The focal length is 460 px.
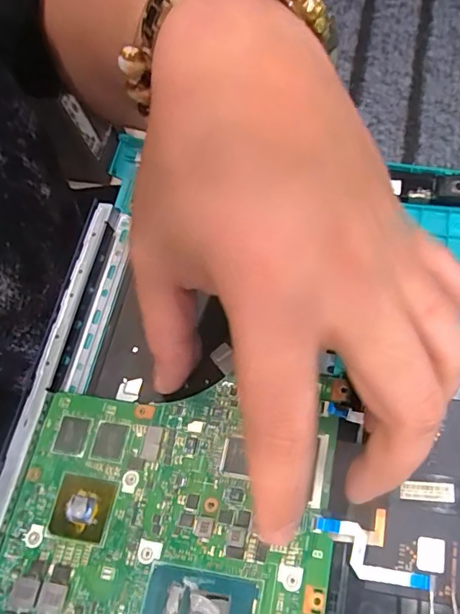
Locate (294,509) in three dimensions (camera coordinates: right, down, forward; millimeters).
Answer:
(22, 67, 146)

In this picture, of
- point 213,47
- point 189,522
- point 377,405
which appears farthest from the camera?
point 189,522

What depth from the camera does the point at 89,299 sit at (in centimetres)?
24.1

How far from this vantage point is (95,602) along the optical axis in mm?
177

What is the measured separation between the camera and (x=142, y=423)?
20.2cm

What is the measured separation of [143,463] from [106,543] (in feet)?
0.107

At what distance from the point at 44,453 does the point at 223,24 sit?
179 mm

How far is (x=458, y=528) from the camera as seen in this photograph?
164 mm

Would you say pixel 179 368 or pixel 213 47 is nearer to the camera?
pixel 213 47

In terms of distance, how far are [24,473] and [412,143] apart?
0.825 feet

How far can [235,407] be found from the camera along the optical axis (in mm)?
196

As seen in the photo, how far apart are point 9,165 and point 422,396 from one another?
231 mm

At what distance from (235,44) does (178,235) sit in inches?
2.54

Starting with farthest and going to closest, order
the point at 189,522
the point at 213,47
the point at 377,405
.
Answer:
the point at 189,522 → the point at 213,47 → the point at 377,405

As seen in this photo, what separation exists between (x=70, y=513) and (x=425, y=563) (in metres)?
0.143

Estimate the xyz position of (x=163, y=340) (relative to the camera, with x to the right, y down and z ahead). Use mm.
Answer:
(-24, 14, 186)

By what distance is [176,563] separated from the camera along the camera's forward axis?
0.578ft

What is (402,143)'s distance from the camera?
0.252 meters

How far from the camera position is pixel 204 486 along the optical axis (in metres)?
0.185

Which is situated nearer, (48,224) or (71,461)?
(71,461)

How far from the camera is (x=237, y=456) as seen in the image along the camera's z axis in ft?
0.613

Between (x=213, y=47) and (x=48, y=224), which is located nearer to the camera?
(x=213, y=47)

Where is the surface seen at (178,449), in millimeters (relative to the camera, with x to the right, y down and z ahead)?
(-20, 61, 195)
